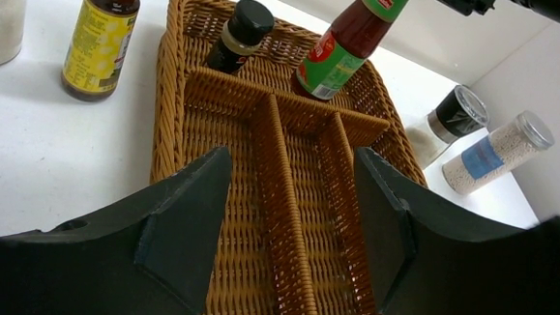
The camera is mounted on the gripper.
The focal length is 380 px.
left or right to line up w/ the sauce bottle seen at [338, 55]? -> right
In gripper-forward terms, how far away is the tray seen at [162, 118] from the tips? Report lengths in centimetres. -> 9.9 centimetres
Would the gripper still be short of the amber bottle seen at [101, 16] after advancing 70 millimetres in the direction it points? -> yes
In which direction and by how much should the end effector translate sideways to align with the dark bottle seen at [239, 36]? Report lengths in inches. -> left 2.1 inches
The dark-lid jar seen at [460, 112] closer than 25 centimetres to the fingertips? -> no
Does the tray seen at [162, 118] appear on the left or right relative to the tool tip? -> left
